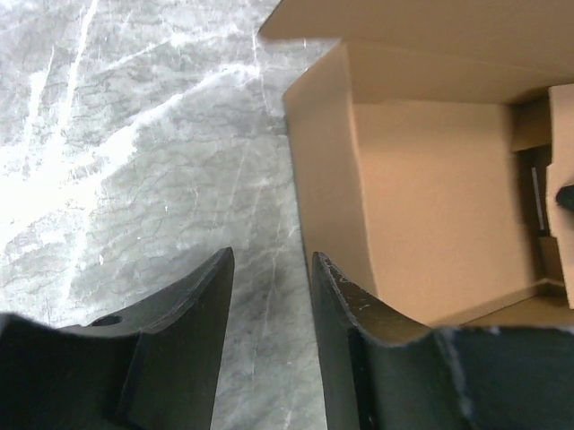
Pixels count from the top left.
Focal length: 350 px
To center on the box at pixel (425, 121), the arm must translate right.
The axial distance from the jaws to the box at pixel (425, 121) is 6 in.
